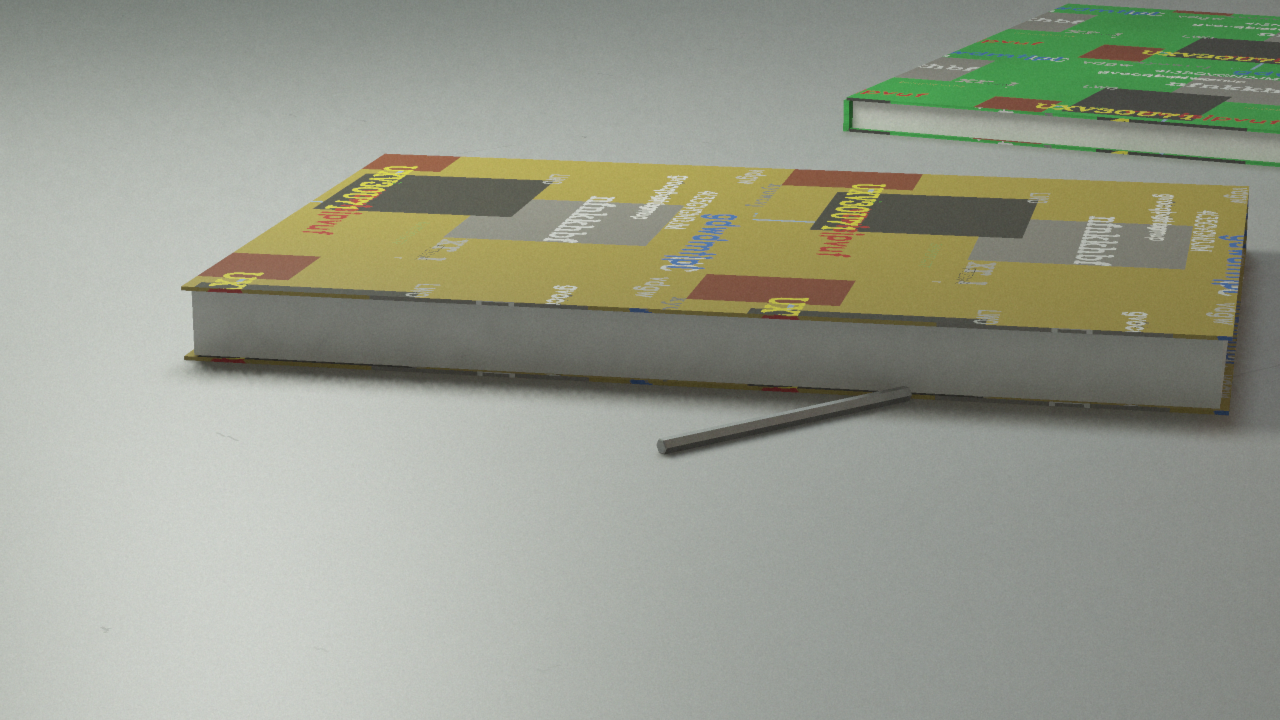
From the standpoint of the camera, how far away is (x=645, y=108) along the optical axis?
1035 mm

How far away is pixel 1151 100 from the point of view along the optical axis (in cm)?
98.1

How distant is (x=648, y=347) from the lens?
0.693 m

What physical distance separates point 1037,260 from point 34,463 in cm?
24.7

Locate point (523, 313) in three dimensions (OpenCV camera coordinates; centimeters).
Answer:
(-2.7, -1.1, 69.7)

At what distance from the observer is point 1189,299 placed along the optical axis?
0.695m

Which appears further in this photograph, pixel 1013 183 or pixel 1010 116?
pixel 1010 116

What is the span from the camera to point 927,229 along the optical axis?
2.517ft

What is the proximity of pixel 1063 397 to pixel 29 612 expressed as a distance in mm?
243

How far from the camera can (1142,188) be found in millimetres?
815

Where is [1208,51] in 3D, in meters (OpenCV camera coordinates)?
(0.201, -0.109, 1.076)

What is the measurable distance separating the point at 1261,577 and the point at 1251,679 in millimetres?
54

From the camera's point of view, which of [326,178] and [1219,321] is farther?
[326,178]

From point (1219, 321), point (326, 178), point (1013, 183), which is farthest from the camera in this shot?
point (326, 178)

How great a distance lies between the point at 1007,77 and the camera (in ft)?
3.362

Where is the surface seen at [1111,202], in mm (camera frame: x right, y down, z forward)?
(123, -41, 798)

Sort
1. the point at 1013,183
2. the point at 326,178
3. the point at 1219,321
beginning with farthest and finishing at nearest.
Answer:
the point at 326,178 → the point at 1013,183 → the point at 1219,321

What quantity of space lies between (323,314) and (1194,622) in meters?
0.247

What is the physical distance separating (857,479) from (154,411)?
0.527 feet

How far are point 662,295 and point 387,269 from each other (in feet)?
0.233

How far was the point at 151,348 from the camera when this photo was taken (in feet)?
2.385

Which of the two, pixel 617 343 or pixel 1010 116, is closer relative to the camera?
pixel 617 343

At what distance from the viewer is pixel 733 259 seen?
2.414 ft
